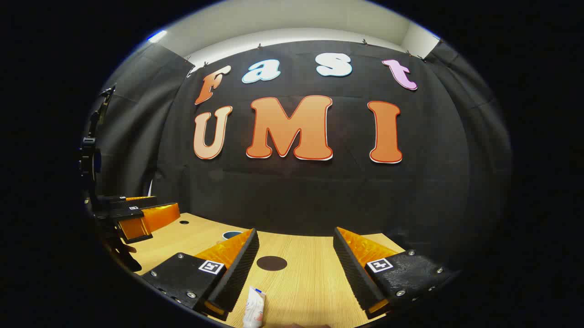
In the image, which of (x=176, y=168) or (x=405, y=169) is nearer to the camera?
(x=405, y=169)

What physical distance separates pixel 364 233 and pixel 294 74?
0.876 m

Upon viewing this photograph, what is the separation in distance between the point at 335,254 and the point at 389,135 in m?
0.531

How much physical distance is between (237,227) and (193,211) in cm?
32.9

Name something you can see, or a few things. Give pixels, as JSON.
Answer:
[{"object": "toothpaste", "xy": [254, 308]}, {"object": "cup", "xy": [232, 235]}]

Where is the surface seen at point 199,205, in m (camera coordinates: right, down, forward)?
(-0.523, 0.234, 0.666)

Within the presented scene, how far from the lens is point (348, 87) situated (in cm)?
50.0

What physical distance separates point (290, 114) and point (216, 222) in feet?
2.287

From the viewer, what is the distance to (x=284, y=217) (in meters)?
0.579

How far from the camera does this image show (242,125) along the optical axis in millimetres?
595

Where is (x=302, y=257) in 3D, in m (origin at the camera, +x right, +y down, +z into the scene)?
(0.030, 0.330, 0.394)

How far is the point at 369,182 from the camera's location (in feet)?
1.623

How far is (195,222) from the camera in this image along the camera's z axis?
22.71 inches

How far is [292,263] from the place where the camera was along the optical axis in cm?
35.6

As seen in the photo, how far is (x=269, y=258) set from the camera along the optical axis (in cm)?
37.3

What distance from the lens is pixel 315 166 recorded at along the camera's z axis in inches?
21.02

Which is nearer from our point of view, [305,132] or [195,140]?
[305,132]

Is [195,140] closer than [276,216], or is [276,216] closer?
[276,216]
